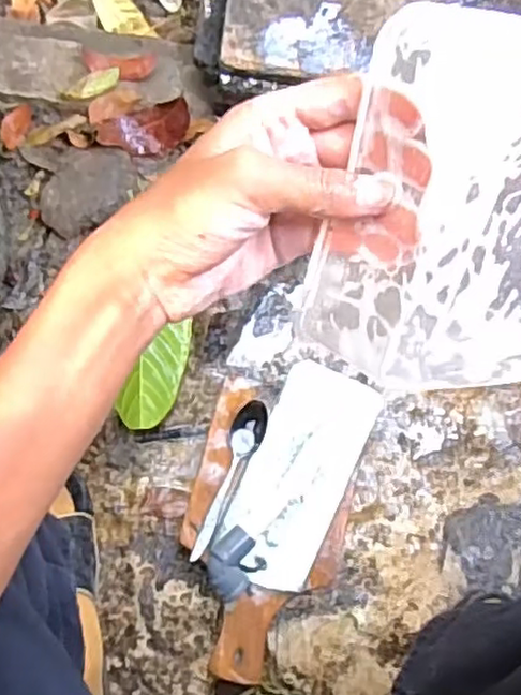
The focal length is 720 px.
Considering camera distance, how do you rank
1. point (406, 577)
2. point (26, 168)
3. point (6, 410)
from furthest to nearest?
point (26, 168)
point (406, 577)
point (6, 410)

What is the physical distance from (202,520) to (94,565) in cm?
11.8

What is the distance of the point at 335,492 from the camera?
2.476 feet

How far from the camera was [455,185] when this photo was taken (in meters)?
0.26

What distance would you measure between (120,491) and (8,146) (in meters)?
0.43

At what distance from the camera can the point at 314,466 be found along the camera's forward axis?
29.87 inches

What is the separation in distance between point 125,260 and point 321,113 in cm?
9.9

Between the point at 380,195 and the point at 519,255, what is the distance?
66 millimetres

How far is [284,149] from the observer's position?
0.30m

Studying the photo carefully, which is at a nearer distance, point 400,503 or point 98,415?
point 98,415

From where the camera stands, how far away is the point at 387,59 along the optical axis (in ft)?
0.90

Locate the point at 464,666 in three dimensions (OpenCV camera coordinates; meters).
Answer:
(0.155, 0.244, 0.547)

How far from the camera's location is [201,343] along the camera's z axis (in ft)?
2.65

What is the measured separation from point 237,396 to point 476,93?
0.55 meters

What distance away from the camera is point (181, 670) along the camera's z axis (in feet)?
2.31

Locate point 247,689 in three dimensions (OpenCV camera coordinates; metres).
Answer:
(-0.014, 0.341, 0.708)

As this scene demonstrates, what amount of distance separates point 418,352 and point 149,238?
123 mm

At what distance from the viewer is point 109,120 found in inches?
34.16

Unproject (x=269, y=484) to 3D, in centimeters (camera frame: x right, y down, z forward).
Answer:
(0.9, 14.3, 74.6)

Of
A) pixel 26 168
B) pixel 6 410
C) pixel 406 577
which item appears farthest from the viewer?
pixel 26 168

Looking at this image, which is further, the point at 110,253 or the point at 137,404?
the point at 137,404

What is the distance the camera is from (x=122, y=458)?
770 millimetres
